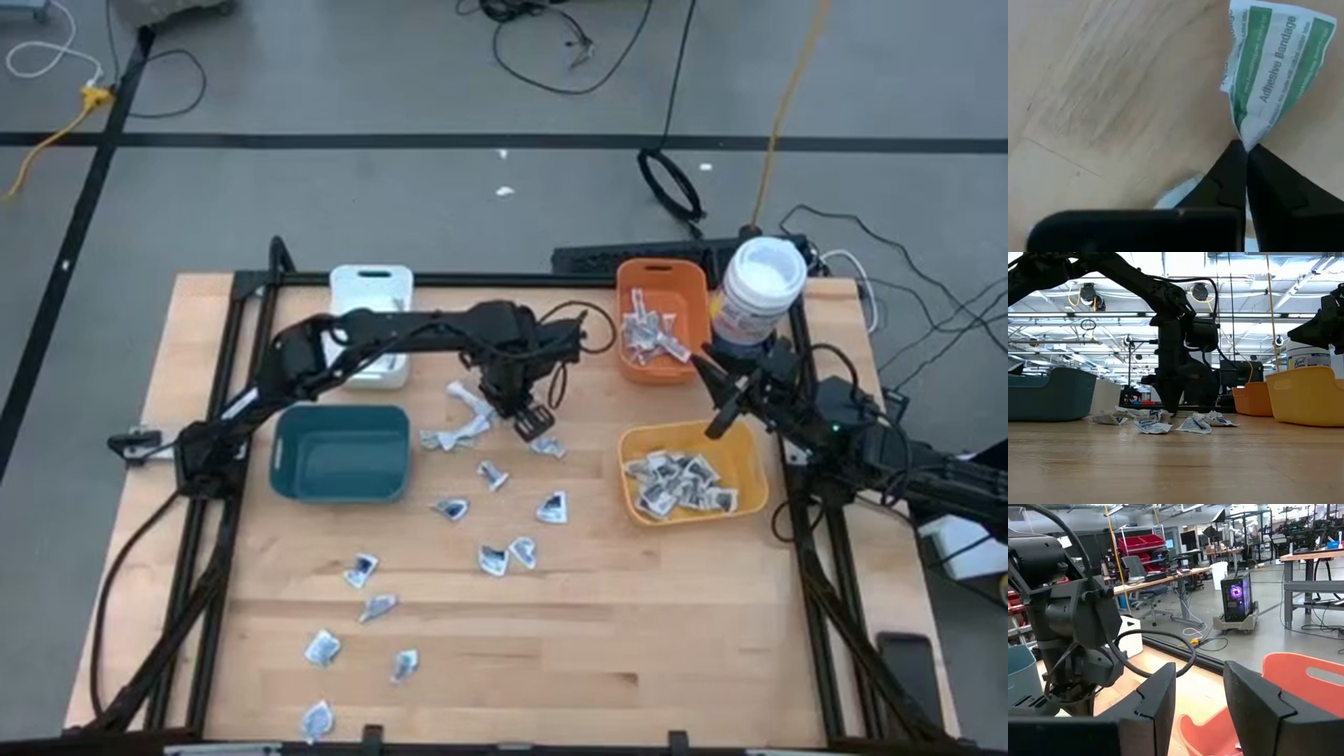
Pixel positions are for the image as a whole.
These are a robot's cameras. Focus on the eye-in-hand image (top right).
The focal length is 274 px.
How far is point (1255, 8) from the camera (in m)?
0.083
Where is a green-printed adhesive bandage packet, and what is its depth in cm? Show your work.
Position in the image: (1277, 57)
Edges: (1265, 135), (1284, 5)
Apparent size = √((1284 - 1265)² + (135 - 5)²) = 131 px
Actual size ≈ 4.3 cm
Depth = focal length × actual size / apparent size = 274 × 4.3 / 131 = 9.0 cm
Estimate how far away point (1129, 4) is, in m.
0.086
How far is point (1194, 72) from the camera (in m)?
0.095
